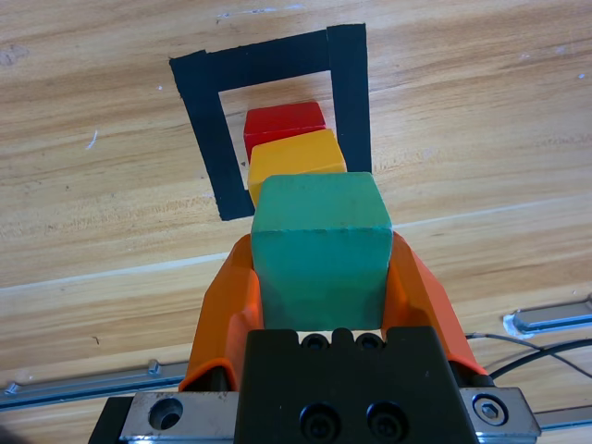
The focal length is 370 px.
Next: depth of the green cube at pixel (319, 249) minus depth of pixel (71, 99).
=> -0.09 meters
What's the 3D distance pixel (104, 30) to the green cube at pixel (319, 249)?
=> 0.16 meters
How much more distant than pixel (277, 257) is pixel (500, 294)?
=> 0.19 meters
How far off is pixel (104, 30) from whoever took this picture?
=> 0.18 meters
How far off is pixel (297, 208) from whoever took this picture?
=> 0.11 meters
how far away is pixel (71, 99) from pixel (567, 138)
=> 0.29 meters
